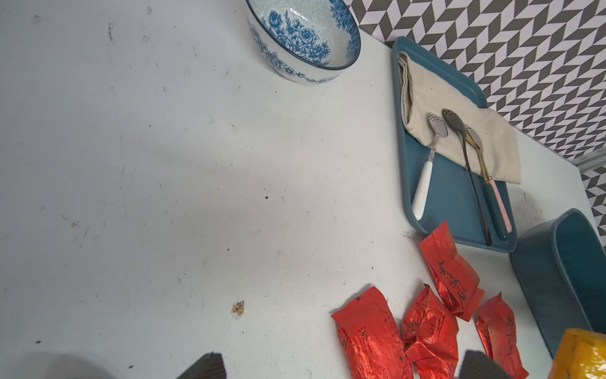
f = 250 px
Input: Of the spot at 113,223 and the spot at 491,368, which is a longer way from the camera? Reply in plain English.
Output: The spot at 113,223 is farther.
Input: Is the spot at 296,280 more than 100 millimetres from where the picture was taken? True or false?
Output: True
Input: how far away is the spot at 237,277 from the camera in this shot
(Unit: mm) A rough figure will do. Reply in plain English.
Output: That's 206 millimetres.
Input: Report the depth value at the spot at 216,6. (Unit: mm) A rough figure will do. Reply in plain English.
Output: The spot at 216,6 sits about 298 millimetres away.
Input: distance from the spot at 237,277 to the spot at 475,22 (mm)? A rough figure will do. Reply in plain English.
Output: That's roughly 483 millimetres.
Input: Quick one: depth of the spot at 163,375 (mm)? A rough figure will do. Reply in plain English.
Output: Its depth is about 165 millimetres.
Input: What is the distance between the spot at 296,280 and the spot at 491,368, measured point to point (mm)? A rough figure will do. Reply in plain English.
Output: approx 167 millimetres
